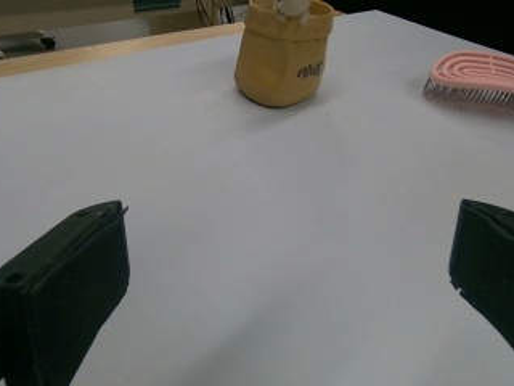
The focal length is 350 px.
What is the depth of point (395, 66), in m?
0.43
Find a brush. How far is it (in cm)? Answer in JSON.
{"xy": [484, 79], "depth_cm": 33.0}
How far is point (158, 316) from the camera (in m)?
0.16
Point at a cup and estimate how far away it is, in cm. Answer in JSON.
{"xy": [283, 52], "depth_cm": 28.4}
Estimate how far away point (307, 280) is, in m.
0.18
